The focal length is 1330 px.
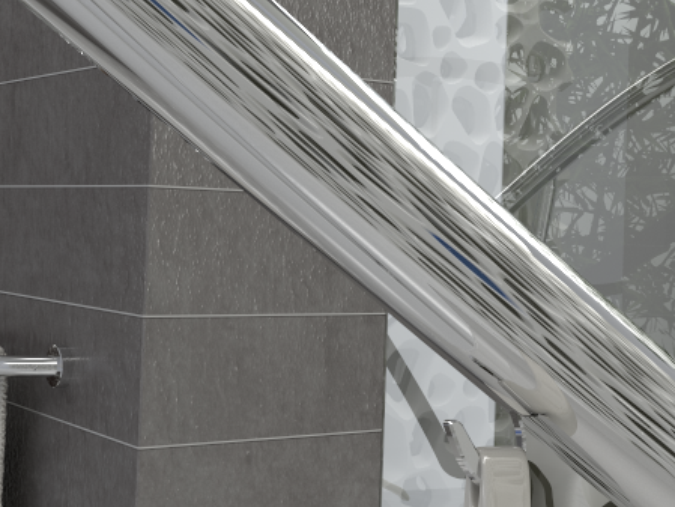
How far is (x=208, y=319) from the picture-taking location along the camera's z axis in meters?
1.41

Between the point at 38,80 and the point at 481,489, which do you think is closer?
the point at 481,489

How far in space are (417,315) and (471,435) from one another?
1155 mm

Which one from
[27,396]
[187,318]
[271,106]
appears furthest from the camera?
[27,396]

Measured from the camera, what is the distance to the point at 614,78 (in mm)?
1746

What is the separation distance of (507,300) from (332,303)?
1.01 metres

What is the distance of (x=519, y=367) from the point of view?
50 centimetres

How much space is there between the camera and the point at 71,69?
1529 millimetres

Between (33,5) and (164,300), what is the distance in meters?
0.94

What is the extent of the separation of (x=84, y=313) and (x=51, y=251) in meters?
0.12

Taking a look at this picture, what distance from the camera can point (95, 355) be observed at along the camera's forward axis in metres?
1.46

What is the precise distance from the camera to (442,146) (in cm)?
158

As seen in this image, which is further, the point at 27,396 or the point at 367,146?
the point at 27,396

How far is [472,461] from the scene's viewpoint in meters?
0.51

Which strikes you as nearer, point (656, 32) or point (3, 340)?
point (3, 340)

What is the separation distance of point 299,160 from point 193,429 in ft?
3.20

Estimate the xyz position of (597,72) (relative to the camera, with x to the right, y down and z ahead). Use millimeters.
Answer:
(339, -235, 1727)

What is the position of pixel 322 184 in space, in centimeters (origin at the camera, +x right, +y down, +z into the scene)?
(-1, -2, 47)

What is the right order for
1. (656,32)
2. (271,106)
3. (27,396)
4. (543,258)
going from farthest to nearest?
(656,32)
(27,396)
(543,258)
(271,106)

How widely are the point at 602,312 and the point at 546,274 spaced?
1.2 inches

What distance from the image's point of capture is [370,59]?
152cm

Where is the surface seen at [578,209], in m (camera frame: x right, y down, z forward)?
(0.31, -0.06, 1.72)

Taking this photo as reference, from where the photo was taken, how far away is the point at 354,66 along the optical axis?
59.2 inches
